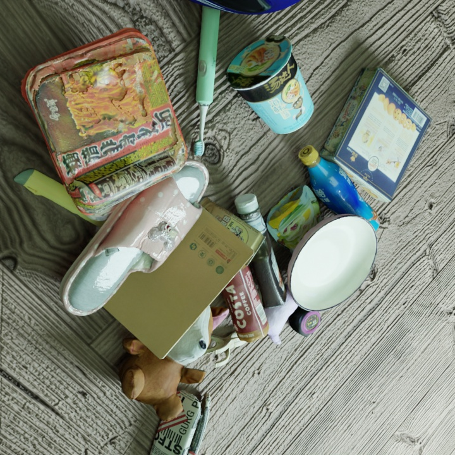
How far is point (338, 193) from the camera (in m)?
1.00
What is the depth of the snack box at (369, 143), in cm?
106.0
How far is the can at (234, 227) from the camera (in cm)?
89.2
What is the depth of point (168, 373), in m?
0.83
